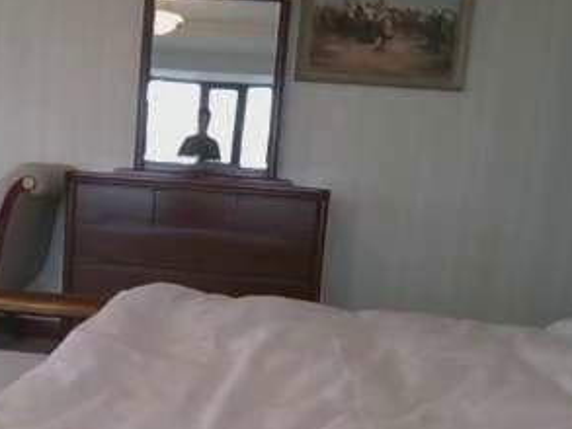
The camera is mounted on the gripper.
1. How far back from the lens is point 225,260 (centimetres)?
337.2 centimetres.
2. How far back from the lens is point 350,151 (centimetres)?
384.4 centimetres.
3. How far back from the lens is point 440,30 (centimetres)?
381.7 centimetres.
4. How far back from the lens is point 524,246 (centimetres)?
388.7 centimetres.
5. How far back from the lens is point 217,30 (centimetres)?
376.9 centimetres.
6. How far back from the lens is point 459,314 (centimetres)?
389.2 centimetres.
